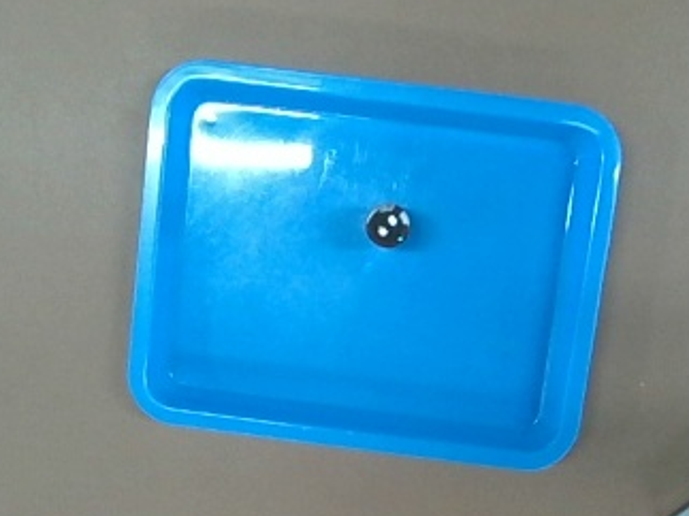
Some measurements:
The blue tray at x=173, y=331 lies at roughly 631 millimetres from the camera.
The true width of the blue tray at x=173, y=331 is 337 millimetres.
